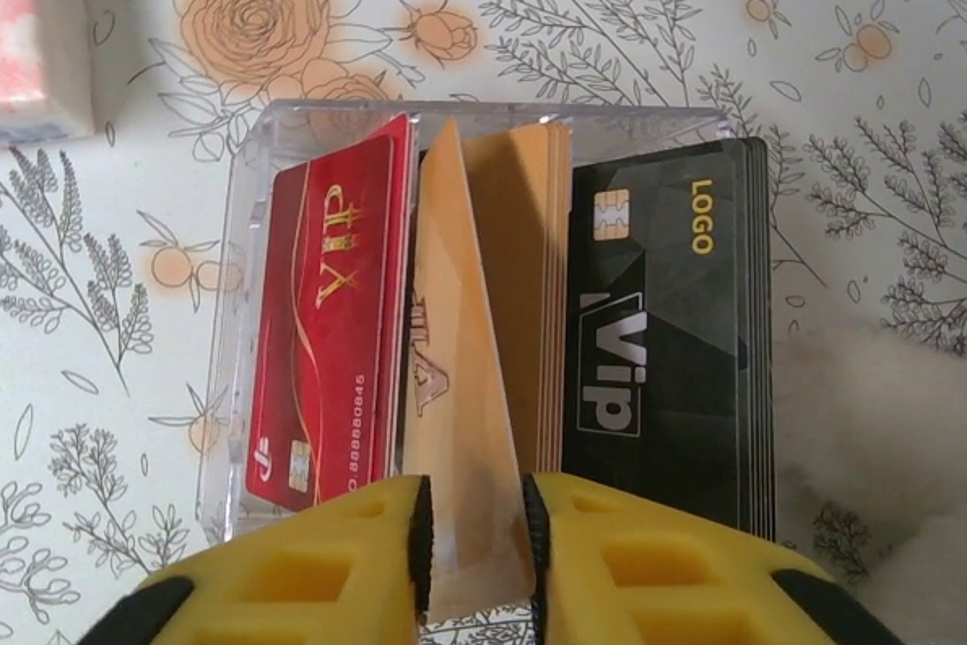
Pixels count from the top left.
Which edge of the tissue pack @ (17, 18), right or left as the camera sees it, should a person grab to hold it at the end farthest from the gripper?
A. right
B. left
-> B. left
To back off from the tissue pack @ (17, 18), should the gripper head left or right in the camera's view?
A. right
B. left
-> A. right
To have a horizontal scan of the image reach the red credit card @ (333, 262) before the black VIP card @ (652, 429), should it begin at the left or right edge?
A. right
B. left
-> B. left
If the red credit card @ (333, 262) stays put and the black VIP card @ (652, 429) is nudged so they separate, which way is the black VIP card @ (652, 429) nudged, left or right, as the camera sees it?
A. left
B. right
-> B. right
